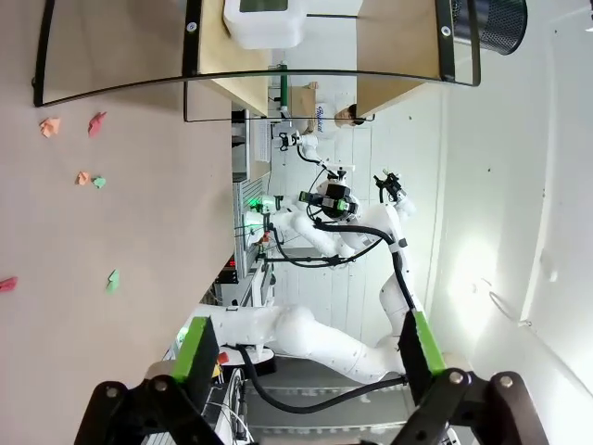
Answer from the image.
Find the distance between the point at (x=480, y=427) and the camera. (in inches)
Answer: 3.5
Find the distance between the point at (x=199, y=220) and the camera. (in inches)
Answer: 27.9
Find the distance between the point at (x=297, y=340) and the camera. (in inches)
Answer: 34.5
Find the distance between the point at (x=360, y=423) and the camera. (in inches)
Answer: 98.1
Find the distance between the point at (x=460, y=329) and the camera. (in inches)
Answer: 107.1
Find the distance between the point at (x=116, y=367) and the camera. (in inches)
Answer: 13.1
